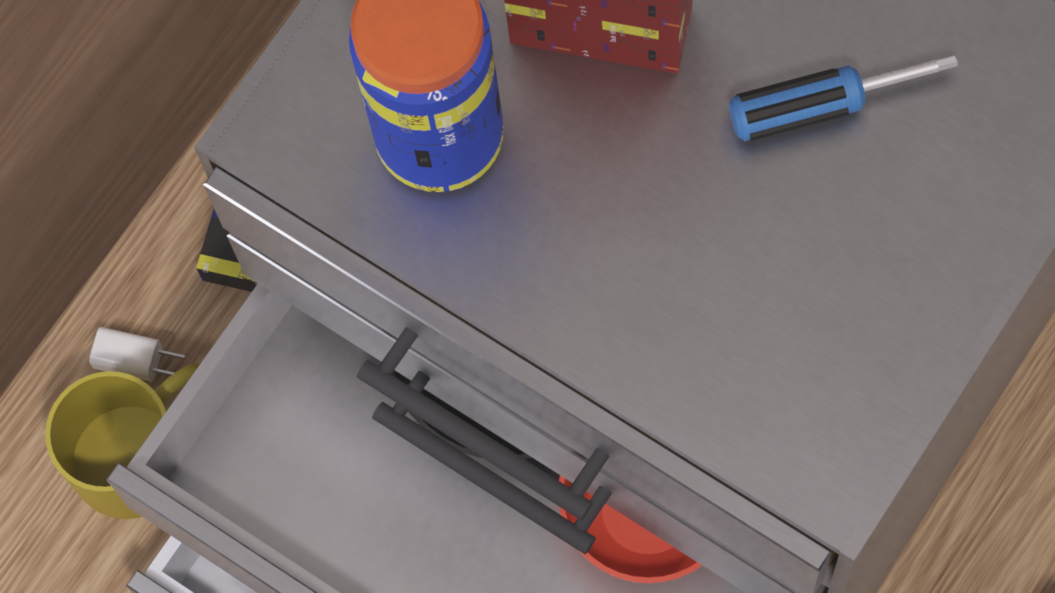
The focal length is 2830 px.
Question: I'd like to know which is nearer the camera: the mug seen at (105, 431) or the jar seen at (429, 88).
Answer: the jar

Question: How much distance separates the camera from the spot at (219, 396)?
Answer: 164 cm

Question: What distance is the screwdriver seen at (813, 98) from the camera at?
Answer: 141 cm

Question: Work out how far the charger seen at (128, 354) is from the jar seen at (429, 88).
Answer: 59 cm

